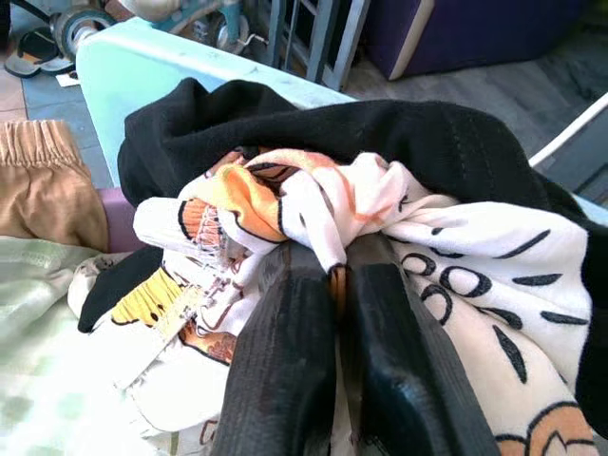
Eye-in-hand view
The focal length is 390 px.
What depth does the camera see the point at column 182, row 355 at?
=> 13.0 cm
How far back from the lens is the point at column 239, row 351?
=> 6.6 cm
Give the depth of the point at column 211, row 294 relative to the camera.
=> 11.6 cm
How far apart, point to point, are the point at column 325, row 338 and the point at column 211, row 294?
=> 6.1 cm
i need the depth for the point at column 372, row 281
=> 7.3 cm
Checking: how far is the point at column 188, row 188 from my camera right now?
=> 10.4 cm
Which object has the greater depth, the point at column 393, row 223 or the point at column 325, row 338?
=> The point at column 393, row 223
